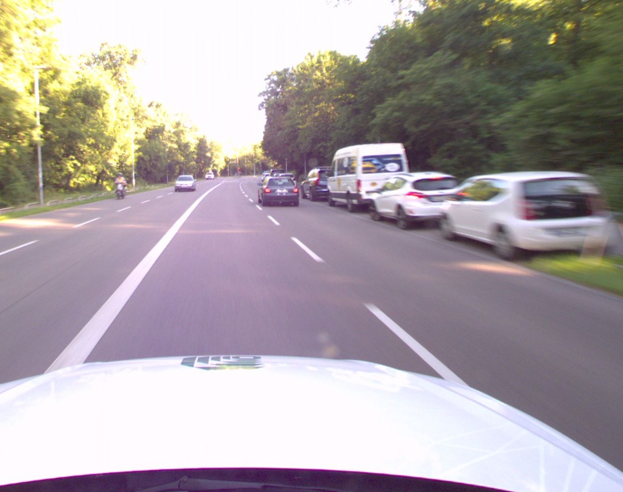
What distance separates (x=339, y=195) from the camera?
2138cm

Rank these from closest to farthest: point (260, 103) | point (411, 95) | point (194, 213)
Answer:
point (194, 213)
point (411, 95)
point (260, 103)

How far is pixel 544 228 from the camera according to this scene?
353 inches

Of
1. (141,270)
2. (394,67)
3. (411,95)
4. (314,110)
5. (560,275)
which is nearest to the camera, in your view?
(141,270)

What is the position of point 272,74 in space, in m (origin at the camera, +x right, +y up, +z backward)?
(-6.01, 25.80, -72.73)

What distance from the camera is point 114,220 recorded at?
50.3ft

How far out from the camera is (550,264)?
859 cm

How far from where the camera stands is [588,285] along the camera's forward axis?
7422 millimetres

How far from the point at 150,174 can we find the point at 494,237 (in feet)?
227

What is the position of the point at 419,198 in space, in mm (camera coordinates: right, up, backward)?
(2661, 1276, -13410)

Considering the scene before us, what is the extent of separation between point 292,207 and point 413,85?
7.96 m

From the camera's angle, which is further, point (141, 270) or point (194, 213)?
point (194, 213)

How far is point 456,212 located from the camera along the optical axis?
438 inches

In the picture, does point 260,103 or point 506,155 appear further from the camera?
point 260,103

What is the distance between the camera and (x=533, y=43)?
23.9 metres

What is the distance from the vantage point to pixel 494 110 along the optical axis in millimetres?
20148

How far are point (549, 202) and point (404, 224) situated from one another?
5.25 m

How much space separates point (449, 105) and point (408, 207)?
30.1 feet

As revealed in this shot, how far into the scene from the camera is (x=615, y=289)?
7091 millimetres

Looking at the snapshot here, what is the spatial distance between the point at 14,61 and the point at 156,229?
1132cm

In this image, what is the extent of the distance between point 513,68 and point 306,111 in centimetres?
2469

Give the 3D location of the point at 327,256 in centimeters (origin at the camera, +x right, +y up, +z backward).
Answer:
(21, -15, -905)

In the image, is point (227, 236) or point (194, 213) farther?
point (194, 213)
